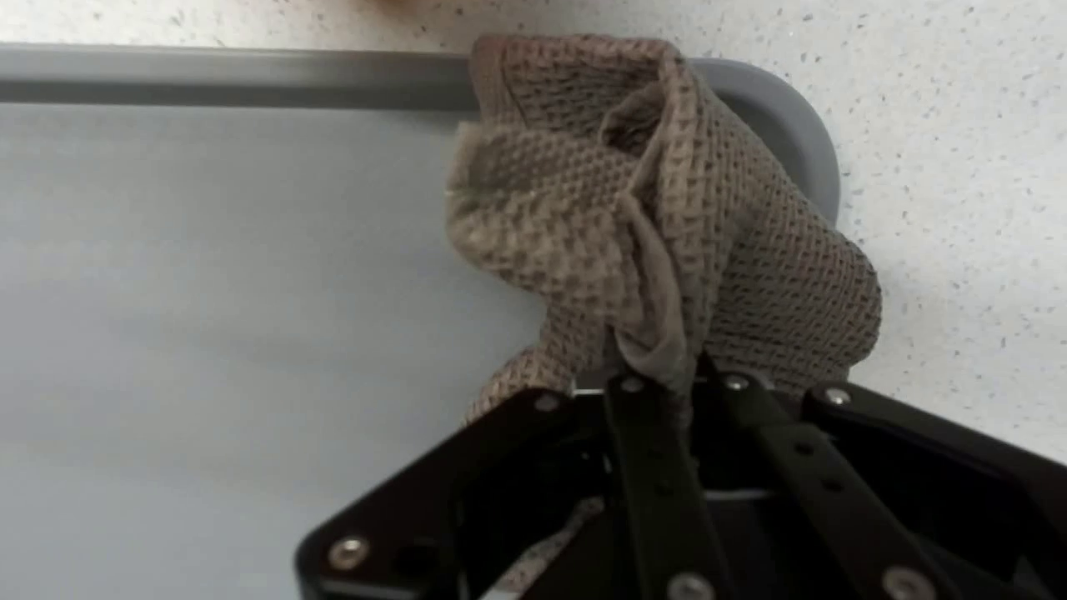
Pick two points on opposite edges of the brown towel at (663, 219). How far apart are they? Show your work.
Real size ≈ 7.6 cm
Edge pixels: (662, 381), (665, 41)
Apparent size = √((665 − 662)² + (381 − 41)²) = 340 px
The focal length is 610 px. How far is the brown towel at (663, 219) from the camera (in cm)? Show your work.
Depth = focal length × real size ÷ apparent size = 610 × 7.6 ÷ 340 = 13.6 cm
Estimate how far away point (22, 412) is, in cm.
26.1
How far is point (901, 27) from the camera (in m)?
0.225
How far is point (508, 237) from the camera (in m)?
0.138
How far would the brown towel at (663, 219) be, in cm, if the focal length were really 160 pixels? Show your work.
Depth = focal length × real size ÷ apparent size = 160 × 7.6 ÷ 340 = 3.6 cm
